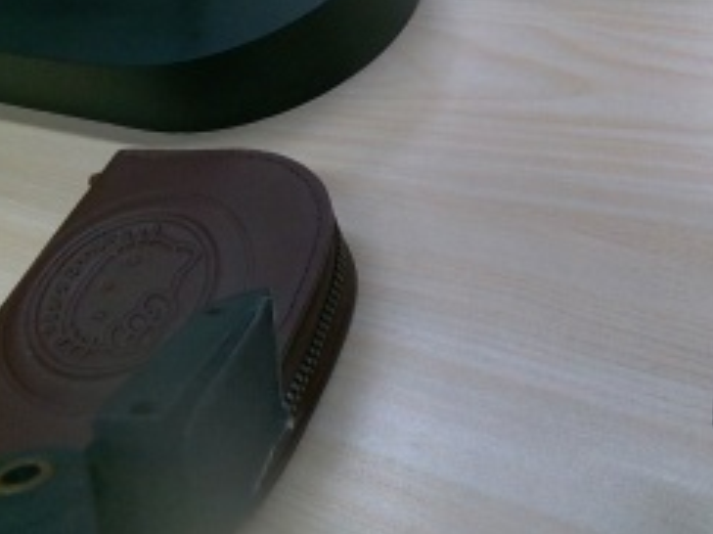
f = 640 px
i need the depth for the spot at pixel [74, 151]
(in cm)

24.7 cm

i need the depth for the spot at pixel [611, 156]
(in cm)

18.0 cm

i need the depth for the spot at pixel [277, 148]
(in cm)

21.9 cm

